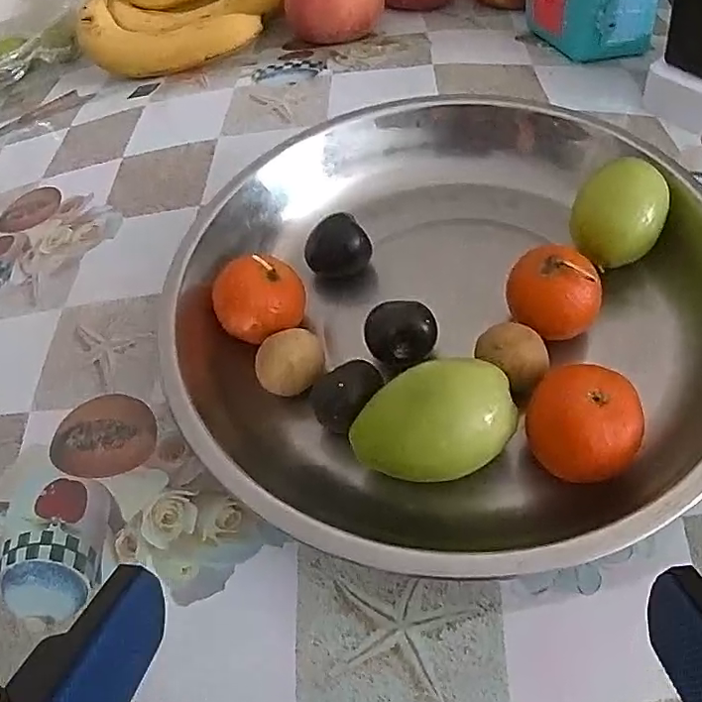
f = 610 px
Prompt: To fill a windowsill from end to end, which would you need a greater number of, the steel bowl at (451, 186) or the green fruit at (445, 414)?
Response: The green fruit.

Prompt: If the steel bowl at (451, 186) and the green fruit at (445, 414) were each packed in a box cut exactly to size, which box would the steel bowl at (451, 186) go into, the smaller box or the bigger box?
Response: The bigger box.

